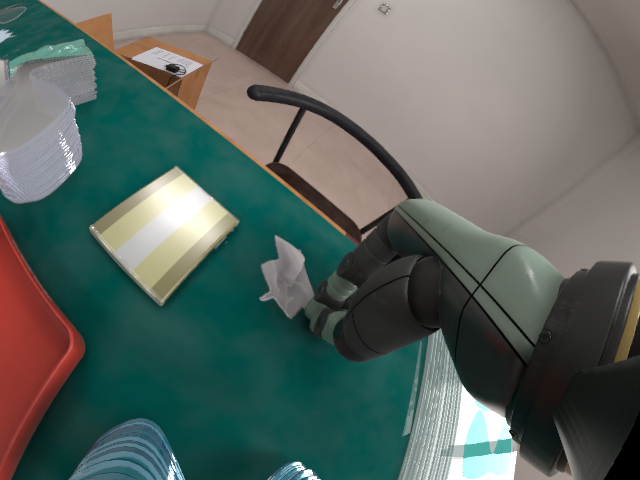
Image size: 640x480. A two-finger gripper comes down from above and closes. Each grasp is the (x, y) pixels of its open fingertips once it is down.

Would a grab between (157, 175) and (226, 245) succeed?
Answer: Yes

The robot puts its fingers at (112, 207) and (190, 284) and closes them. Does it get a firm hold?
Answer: Yes

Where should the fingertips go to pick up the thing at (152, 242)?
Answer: [[132, 192], [208, 264]]

